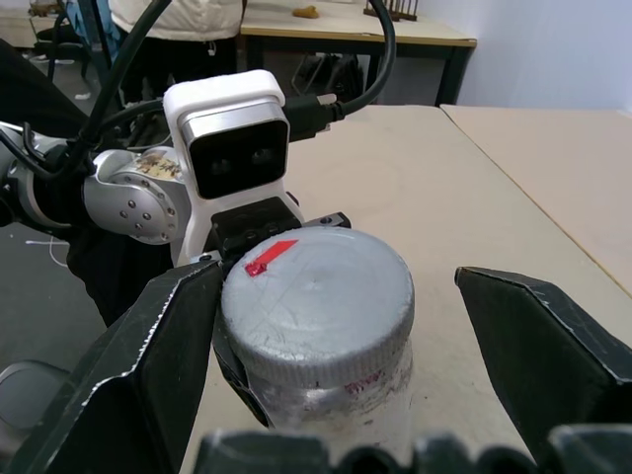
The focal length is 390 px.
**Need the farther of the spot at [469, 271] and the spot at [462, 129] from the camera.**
The spot at [462, 129]

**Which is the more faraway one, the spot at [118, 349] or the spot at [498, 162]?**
The spot at [498, 162]

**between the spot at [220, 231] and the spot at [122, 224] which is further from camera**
The spot at [122, 224]

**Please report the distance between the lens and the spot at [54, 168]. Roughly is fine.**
25 centimeters

